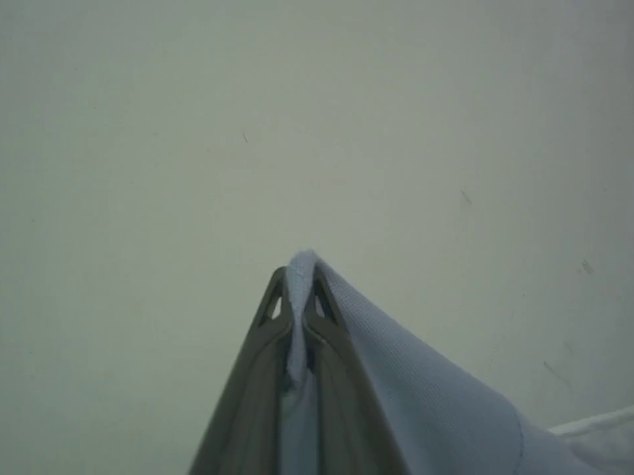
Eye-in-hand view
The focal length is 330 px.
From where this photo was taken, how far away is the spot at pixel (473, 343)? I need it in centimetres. ~27.8 centimetres.
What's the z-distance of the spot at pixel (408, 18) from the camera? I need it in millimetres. ~283 millimetres.
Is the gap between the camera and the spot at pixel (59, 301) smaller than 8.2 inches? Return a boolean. False
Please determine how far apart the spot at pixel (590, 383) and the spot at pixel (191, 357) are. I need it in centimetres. ~34.4 centimetres.
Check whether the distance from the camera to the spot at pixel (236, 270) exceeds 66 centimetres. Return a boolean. False
